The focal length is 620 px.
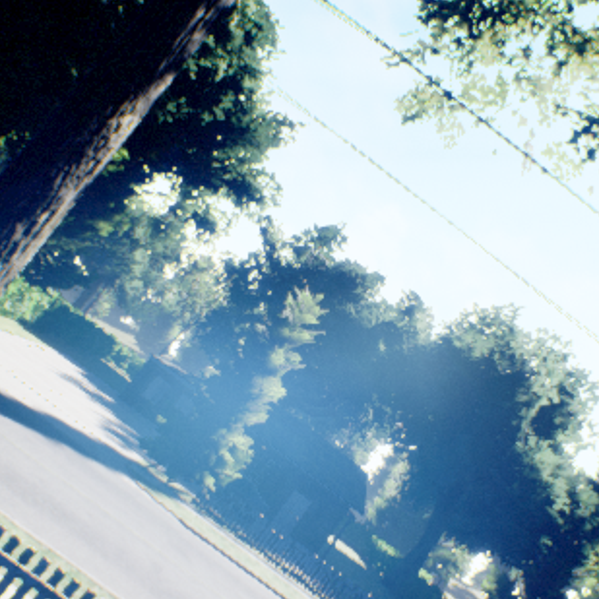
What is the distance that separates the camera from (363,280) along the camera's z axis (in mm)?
59676

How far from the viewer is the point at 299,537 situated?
1339 inches

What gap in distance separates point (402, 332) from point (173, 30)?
46.0m

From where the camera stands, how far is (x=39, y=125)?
1782 inches

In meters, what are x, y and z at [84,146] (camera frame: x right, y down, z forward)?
(-1.66, -1.16, 5.15)

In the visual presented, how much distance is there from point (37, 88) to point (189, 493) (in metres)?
28.6

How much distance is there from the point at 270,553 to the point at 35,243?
22.2 m

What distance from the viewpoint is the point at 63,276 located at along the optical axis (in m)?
48.7

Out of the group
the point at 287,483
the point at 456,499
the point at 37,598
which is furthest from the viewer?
the point at 456,499

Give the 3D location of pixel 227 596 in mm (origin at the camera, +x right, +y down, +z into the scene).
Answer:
(-1751, 7390, 14727)

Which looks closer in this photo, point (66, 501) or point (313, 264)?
point (66, 501)

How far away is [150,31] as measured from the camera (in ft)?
17.7

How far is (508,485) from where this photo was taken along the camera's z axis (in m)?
38.4

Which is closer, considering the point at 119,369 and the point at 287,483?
the point at 287,483

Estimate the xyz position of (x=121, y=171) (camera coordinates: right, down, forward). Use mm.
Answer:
(-12815, -8968, 47546)

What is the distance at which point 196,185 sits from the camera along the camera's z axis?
5759 centimetres

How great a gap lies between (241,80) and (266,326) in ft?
107

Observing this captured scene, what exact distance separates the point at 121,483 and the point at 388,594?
3001 centimetres

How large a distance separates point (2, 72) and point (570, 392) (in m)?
46.3

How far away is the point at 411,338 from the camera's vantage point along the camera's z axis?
5032cm

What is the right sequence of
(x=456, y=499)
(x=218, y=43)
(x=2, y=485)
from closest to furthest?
1. (x=2, y=485)
2. (x=456, y=499)
3. (x=218, y=43)

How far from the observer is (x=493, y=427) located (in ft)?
134

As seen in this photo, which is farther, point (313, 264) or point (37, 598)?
point (313, 264)
